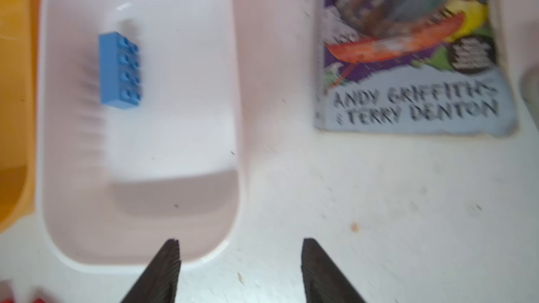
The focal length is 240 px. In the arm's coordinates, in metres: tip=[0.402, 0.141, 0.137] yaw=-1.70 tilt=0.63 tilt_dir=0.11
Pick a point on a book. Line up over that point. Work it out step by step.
Book: pixel (413, 89)
Where the gripper would land: (258, 194)
Offset right in the picture ~ 0.125 m
Offset up in the picture ~ 0.082 m
Picture right, in the arm's axes = (cos(yaw), sin(yaw)) = (cos(-1.70), sin(-1.70)) = (-0.129, -0.992)
Picture up, in the arm's axes = (-sin(yaw), cos(yaw)) = (0.992, -0.129)
Move = offset right * picture right + offset up * picture up = 0.125 * (-0.129, -0.992) + 0.082 * (0.992, -0.129) = (0.065, -0.135) m
New position = tip + move = (0.402, 0.141) + (0.065, -0.135) = (0.467, 0.006) m
Length of the move = sqrt(0.065**2 + (-0.135)**2) = 0.150 m
Already lined up (within 0.02 m)? 0.150 >= 0.02, so no
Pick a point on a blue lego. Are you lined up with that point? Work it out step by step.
Blue lego: pixel (119, 69)
Where the gripper would land: (258, 194)
Offset right in the picture ~ -0.125 m
Offset up in the picture ~ 0.108 m
Picture right, in the arm's axes = (cos(yaw), sin(yaw)) = (cos(-1.70), sin(-1.70)) = (-0.129, -0.992)
Picture up, in the arm's axes = (-sin(yaw), cos(yaw)) = (0.992, -0.129)
Move = offset right * picture right + offset up * picture up = -0.125 * (-0.129, -0.992) + 0.108 * (0.992, -0.129) = (0.123, 0.110) m
New position = tip + move = (0.402, 0.141) + (0.123, 0.110) = (0.525, 0.251) m
Length of the move = sqrt(0.123**2 + 0.110**2) = 0.165 m
Lined up (within 0.02 m)? 0.165 >= 0.02, so no
